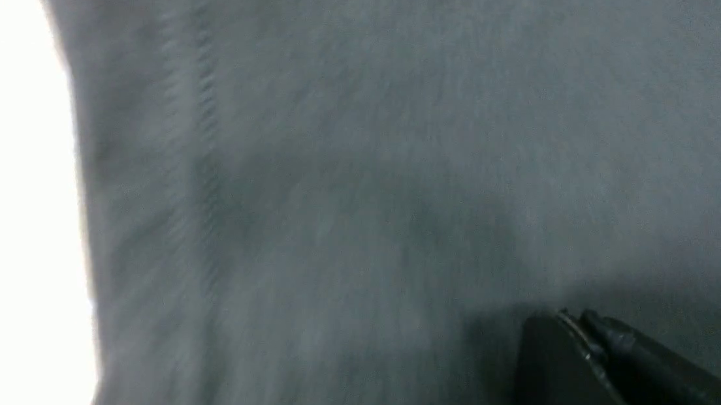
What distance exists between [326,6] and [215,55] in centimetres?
2.5

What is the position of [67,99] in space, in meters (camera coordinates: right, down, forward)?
(-0.061, -0.022, 0.122)

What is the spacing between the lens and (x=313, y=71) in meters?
0.125

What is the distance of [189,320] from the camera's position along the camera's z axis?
0.130 m

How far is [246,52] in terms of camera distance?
0.406ft

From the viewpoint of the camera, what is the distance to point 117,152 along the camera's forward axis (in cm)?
12.6

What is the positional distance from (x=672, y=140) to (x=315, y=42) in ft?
0.258

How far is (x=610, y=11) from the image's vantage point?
0.409 feet

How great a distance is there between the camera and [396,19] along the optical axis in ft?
0.403

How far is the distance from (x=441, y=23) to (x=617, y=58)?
0.124 ft

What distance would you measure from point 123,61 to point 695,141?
0.121 metres

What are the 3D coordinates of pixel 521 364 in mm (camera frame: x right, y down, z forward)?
(31, 31, 113)

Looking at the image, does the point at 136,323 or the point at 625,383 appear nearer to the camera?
the point at 625,383

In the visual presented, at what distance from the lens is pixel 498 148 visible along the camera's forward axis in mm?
128

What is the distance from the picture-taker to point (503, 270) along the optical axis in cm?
12.7

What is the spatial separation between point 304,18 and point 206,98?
27 mm

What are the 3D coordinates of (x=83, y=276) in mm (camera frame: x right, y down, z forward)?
(-62, 17, 131)

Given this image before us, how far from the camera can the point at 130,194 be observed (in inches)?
5.03

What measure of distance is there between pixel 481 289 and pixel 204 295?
61 millimetres

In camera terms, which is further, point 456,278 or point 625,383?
point 456,278
